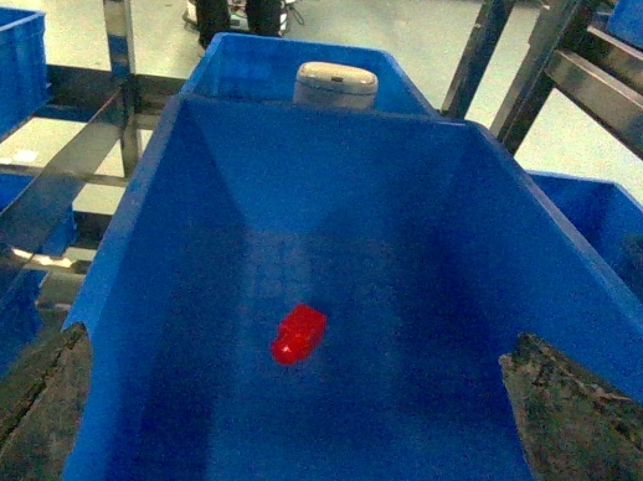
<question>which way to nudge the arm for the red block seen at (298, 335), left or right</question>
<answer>For the red block seen at (298, 335), it's right.</answer>
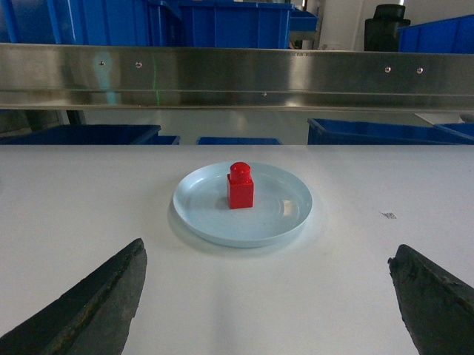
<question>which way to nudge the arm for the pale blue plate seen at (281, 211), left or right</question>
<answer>For the pale blue plate seen at (281, 211), it's right.</answer>
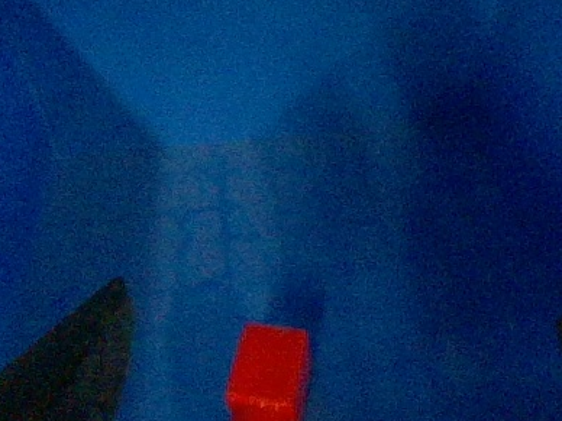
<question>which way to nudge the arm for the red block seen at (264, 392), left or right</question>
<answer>For the red block seen at (264, 392), it's left.</answer>
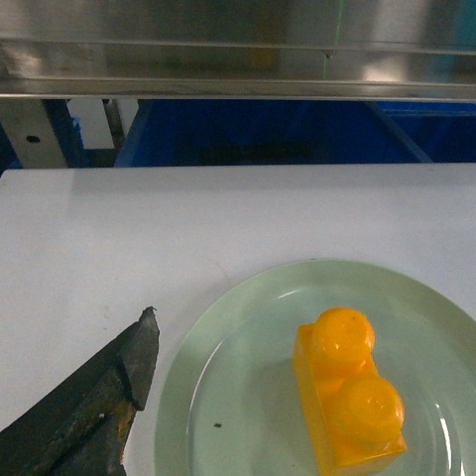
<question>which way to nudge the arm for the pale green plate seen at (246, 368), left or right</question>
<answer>For the pale green plate seen at (246, 368), it's left.</answer>
